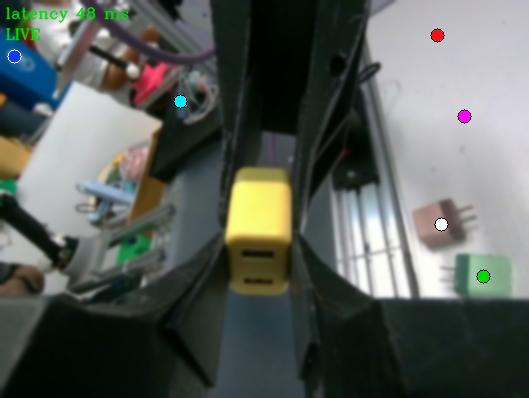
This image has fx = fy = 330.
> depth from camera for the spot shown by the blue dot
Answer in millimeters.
Estimated at 1735 millimetres.
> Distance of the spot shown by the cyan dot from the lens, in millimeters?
Close to 872 millimetres.
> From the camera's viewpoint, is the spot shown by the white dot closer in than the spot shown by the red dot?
yep
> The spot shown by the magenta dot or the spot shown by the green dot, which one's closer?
The spot shown by the green dot sits closer.
